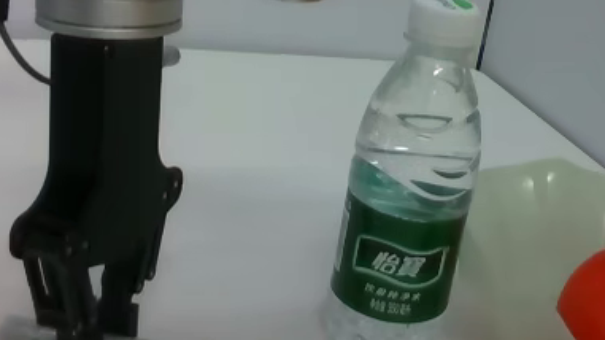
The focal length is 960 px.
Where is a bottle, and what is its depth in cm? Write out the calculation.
Position in the image: (412, 177)
Edges: (352, 170), (470, 193)
Size in the image = sqrt((470 - 352)**2 + (193 - 170)**2) = 120 px
Real size ~ 5.6 cm
Depth = focal length * real size / size in the image = 960 * 5.6 / 120 = 44.8 cm
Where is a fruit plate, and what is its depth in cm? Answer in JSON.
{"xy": [543, 215], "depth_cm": 58.7}
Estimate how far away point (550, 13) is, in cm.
86.7
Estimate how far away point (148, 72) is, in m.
0.371
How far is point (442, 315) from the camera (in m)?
0.468
